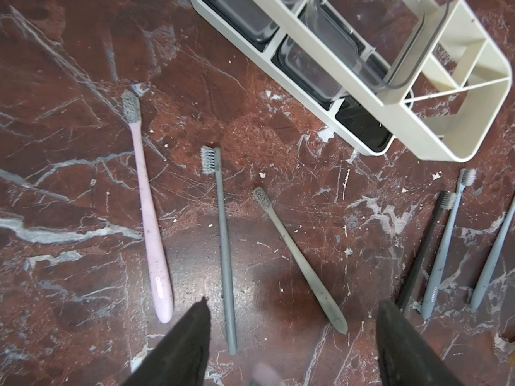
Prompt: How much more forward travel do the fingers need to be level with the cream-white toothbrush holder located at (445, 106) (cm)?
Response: Looks like 25 centimetres.

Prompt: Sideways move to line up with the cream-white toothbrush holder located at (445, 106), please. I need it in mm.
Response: Roughly 187 millimetres right.

